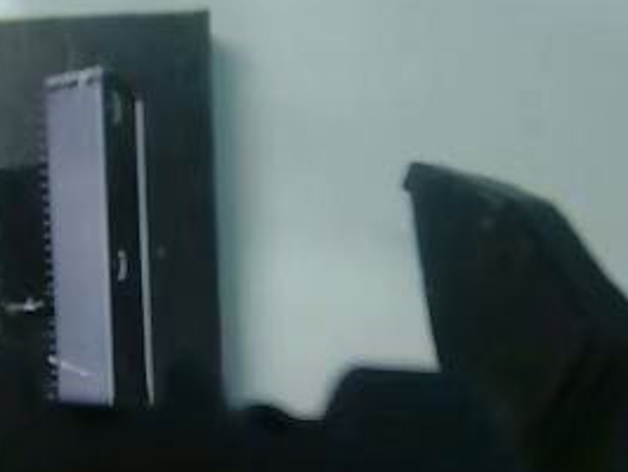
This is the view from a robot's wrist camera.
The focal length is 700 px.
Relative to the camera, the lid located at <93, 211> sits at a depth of 5.8 inches.
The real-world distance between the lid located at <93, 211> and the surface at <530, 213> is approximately 3.5 inches.
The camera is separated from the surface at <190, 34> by 5.9 inches.
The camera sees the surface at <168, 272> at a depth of 6.2 inches.
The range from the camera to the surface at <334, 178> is 7.3 inches.
